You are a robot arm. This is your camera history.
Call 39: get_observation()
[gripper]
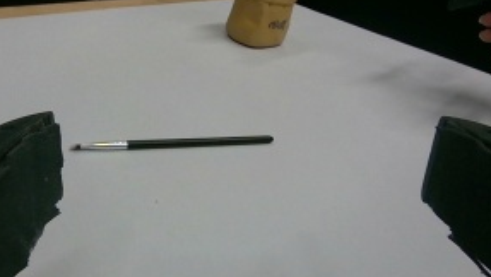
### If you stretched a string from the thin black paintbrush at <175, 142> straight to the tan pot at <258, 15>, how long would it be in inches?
10.1in.

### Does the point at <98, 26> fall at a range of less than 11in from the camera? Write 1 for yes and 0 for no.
0

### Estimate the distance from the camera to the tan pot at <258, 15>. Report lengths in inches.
18.0in.

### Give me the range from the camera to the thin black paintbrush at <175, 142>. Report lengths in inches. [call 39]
10.4in.

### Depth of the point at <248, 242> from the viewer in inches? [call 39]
8.3in.

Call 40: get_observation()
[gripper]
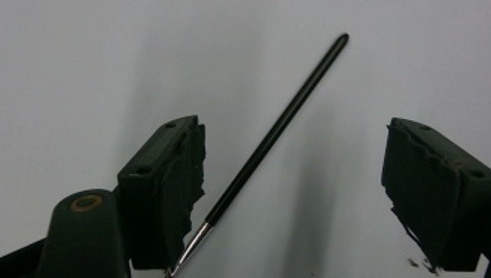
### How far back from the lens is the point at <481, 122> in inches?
5.6in.

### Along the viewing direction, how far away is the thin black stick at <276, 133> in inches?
6.2in.

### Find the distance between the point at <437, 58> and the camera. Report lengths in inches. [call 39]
24.5in.

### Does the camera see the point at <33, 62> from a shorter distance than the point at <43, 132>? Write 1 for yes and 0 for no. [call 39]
0

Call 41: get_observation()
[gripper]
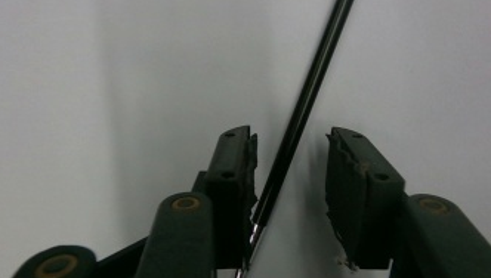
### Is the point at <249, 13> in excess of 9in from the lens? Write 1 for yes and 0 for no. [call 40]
0

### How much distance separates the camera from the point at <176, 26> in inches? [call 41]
4.9in.

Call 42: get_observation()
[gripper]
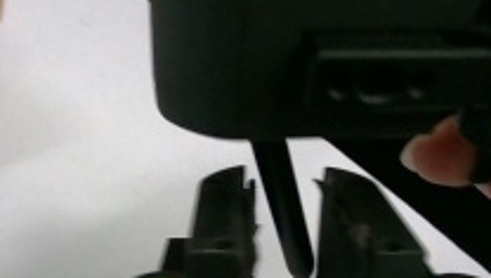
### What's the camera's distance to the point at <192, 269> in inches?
3.4in.

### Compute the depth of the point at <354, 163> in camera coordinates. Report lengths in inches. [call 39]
12.0in.

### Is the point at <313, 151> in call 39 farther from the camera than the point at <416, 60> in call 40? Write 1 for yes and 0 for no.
1

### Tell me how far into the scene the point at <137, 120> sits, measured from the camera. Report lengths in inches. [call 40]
6.9in.

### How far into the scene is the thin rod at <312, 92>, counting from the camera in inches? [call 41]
4.4in.

